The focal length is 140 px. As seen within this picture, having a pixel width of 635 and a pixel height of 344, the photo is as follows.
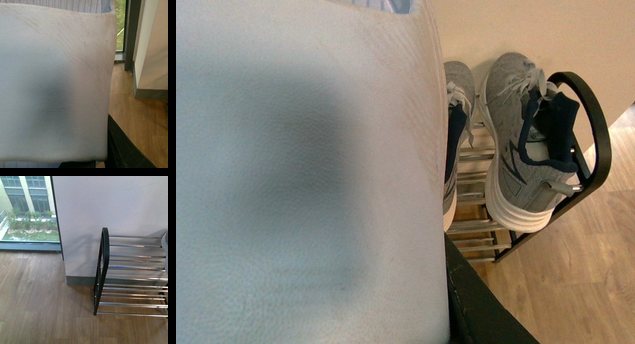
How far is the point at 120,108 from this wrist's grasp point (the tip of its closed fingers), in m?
0.83

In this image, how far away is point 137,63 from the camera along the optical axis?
78.2cm

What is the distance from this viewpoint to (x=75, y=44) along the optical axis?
6.7 cm

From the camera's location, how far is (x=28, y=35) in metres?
0.07

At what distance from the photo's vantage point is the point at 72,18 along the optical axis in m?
0.07

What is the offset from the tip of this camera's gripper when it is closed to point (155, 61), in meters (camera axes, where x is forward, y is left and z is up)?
(0.506, -0.305, 0.120)

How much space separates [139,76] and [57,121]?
713mm

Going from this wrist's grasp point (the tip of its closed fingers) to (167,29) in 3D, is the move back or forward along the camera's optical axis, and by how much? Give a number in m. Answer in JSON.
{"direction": "forward", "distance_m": 0.382}

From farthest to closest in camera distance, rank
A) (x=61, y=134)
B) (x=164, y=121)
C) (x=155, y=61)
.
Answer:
(x=164, y=121) > (x=155, y=61) > (x=61, y=134)

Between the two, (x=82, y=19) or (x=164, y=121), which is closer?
(x=82, y=19)

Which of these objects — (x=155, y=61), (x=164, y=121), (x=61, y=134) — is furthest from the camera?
(x=164, y=121)

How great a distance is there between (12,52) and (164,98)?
2.927ft

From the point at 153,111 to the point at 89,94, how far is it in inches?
35.31

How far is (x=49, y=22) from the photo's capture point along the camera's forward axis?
2.68 inches

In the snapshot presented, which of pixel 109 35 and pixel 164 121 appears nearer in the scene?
pixel 109 35

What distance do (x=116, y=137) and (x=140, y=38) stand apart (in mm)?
739

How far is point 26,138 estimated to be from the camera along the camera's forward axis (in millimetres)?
61

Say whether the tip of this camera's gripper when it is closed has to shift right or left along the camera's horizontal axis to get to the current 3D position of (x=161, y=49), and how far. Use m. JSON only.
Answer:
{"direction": "right", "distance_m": 0.300}

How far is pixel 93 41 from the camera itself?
6.9 centimetres

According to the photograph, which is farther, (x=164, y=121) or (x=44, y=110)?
(x=164, y=121)

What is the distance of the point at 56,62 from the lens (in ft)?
0.21

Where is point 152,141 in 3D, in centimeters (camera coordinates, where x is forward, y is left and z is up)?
(74.2, -37.0, -30.9)

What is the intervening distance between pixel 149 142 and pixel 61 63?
2.734 feet

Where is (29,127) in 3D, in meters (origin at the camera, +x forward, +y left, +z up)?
(0.062, 0.024, -0.019)

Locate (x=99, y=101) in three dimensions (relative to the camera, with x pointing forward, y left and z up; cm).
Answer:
(6.7, -0.7, -0.8)

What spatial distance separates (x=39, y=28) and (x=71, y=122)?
4.7cm

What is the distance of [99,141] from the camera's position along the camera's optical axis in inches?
2.56
